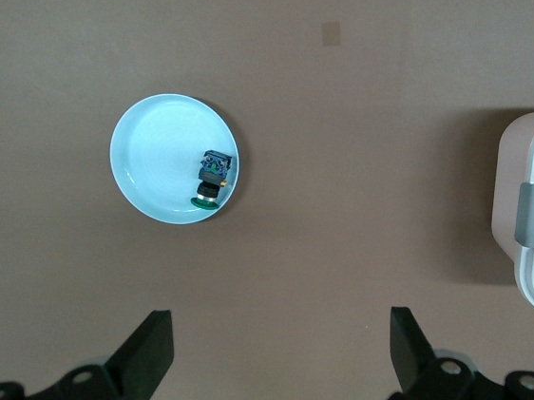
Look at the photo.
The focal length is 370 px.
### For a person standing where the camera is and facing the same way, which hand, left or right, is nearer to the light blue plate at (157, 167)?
Left.

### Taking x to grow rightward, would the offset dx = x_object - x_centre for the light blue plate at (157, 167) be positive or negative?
Negative.

